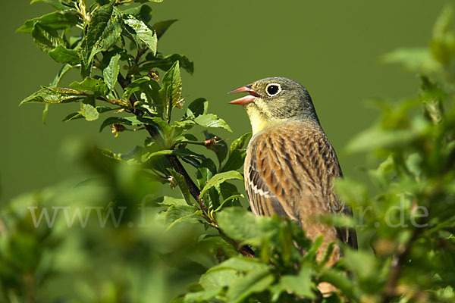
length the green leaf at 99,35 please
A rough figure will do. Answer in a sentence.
The length of the green leaf at 99,35 is about 28 mm.
